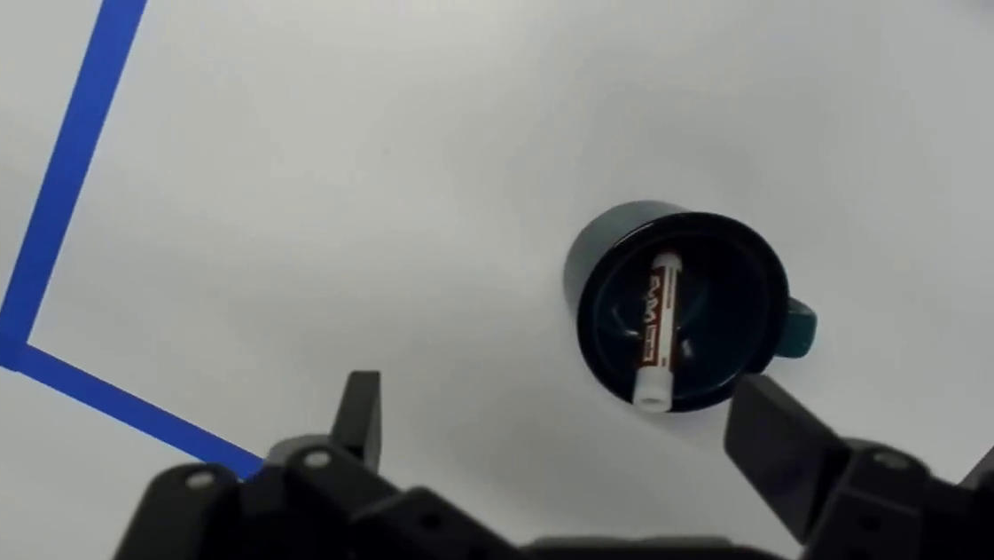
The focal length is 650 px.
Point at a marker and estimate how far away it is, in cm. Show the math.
Position in the image: (657, 362)
Edges: (651, 412), (663, 252)
Size in the image = √((663 − 651)² + (412 − 252)²) = 160 px
Real size ≈ 9.6 cm
Depth = focal length × real size / size in the image = 650 × 9.6 / 160 = 39.0 cm
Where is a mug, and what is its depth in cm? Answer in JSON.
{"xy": [743, 325], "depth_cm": 35.3}
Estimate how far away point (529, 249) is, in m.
0.406
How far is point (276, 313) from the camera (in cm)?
43.2
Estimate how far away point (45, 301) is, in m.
0.442
